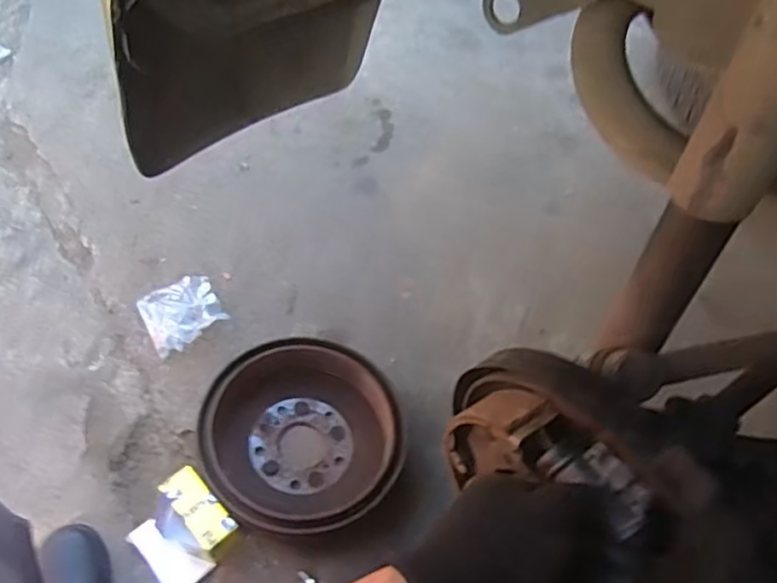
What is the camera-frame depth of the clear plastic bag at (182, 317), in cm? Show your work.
Edge pixels: (147, 332), (218, 297)
Real span across the line of sight: about 12.1 cm
Span in pixels = sqrt((218 - 147)^2 + (332 - 297)^2) = 79 px
Focal length: about 660 px
Distance = focal length * real span / span in pixels = 660 * 12.1 / 79 = 101.1 cm
